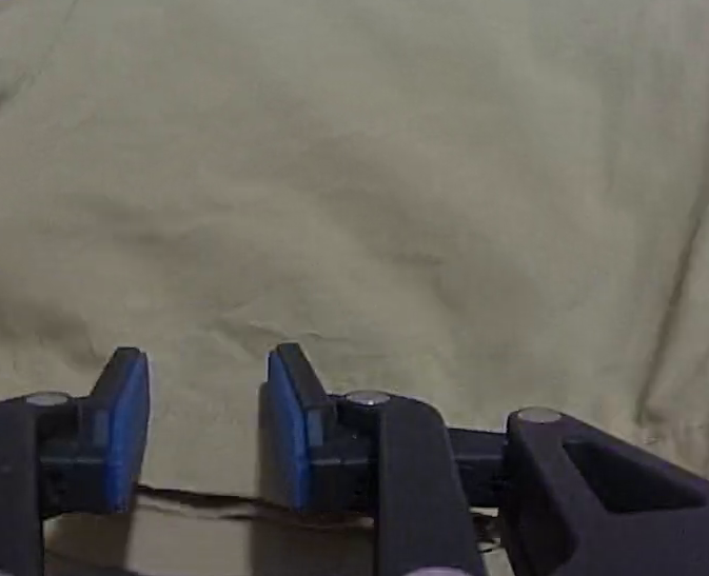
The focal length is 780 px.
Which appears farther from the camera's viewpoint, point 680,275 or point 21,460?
point 680,275

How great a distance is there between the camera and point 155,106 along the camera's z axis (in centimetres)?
20.8

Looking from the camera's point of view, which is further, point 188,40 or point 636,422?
point 188,40

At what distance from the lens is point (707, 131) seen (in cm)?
19.5

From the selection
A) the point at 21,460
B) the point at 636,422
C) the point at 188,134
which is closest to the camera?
the point at 21,460

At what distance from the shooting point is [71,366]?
0.600ft

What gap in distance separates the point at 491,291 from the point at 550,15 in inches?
3.66

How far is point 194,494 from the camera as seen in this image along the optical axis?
15.1 centimetres

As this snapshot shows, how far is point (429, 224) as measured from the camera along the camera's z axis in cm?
18.4

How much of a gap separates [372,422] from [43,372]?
0.112 m

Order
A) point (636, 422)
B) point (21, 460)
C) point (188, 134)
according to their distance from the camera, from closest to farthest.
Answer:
point (21, 460) → point (636, 422) → point (188, 134)

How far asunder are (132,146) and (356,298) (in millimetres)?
76

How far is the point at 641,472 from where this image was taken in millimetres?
87

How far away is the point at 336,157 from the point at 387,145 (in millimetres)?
13

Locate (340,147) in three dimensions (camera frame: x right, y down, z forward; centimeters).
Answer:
(-0.3, -3.5, 19.5)

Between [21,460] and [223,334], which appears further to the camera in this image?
[223,334]

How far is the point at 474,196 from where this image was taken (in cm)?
18.7

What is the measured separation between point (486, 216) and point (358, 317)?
0.128ft

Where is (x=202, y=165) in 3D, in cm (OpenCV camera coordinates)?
(-3.9, -3.1, 19.7)

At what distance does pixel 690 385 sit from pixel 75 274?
5.90 inches

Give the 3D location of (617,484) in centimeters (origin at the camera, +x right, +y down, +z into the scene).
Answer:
(3.2, 2.4, 8.9)

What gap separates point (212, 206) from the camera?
0.191 metres

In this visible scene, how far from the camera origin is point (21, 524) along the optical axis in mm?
68
